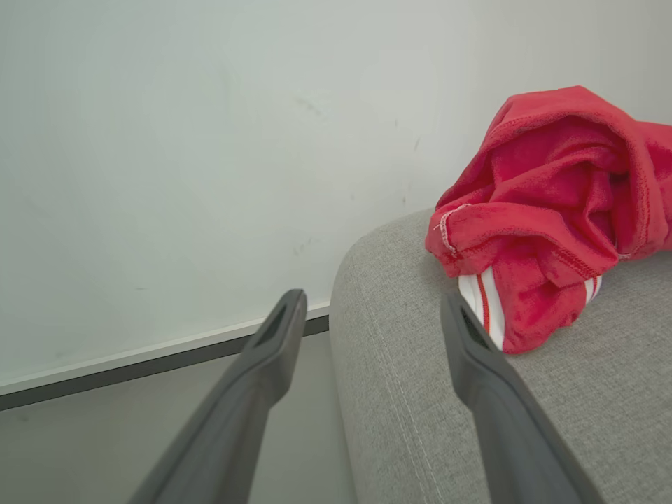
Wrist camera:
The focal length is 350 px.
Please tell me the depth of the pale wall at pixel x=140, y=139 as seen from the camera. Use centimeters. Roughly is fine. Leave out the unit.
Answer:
52
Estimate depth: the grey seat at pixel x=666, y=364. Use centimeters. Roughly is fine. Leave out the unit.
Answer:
14
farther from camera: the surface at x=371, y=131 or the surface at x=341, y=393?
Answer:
surface at x=371, y=131
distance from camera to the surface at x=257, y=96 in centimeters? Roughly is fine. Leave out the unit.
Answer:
51
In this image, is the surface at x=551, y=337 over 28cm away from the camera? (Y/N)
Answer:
N
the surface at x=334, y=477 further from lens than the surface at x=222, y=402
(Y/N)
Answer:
Y
